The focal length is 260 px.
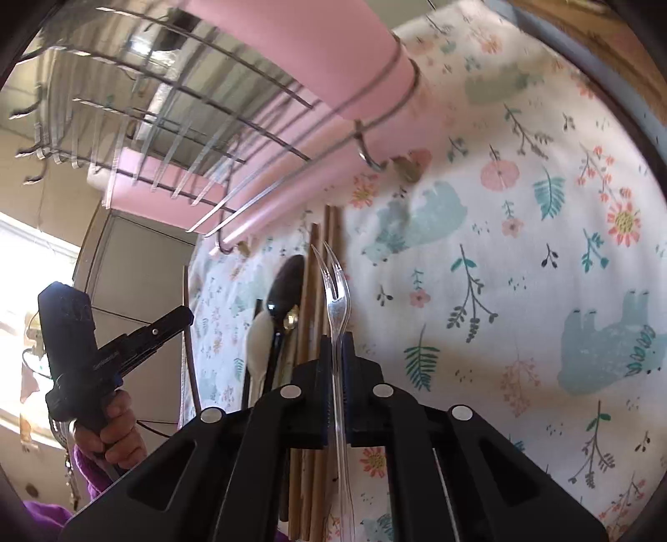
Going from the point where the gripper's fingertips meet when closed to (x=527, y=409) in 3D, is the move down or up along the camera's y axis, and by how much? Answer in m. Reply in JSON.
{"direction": "down", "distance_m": 0.021}

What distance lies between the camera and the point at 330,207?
0.18m

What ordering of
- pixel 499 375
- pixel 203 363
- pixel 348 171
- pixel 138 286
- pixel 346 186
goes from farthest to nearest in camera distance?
1. pixel 138 286
2. pixel 203 363
3. pixel 346 186
4. pixel 348 171
5. pixel 499 375

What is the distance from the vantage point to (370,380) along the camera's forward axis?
0.288ft

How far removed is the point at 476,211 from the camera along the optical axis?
0.373ft

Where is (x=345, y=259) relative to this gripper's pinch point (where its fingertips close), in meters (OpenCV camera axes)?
(0.006, -0.047, 0.036)

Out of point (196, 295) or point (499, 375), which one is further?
point (196, 295)

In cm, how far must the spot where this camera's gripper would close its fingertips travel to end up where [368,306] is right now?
3.1

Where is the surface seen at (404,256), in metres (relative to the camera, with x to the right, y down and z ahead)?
(0.038, -0.010, 0.137)

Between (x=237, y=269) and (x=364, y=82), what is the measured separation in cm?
22.9

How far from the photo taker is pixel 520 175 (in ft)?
0.32

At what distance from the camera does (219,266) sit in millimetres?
306

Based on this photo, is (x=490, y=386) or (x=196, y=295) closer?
(x=490, y=386)

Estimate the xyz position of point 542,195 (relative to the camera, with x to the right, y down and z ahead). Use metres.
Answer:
(0.100, -0.039, 0.089)

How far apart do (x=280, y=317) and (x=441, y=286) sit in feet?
0.38

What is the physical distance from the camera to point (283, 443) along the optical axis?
61 mm

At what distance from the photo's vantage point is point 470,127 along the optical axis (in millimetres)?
123

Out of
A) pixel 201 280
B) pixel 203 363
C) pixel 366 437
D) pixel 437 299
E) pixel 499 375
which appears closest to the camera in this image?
pixel 366 437

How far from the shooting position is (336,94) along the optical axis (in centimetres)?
10.8

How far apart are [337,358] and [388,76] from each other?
0.14m

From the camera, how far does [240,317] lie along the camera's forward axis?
0.24 meters

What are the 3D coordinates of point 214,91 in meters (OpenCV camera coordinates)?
(-0.420, -0.643, 0.648)

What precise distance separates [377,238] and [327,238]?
0.130 ft

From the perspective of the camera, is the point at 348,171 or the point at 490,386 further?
the point at 348,171

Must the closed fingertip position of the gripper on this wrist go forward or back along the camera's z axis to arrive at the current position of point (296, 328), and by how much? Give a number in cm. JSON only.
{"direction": "forward", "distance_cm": 4.2}

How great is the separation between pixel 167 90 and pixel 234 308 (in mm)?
914

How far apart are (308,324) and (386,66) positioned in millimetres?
157
